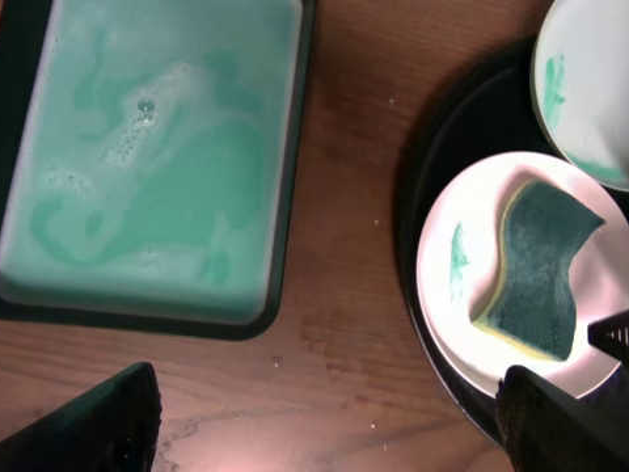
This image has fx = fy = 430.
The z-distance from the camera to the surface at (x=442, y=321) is 30.3cm.
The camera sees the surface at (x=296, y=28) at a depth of 32.0cm.
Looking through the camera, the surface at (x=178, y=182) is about 29.5cm away.
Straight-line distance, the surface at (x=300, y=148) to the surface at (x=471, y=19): 18.6cm.
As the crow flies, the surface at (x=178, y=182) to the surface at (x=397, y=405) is 21.9cm.
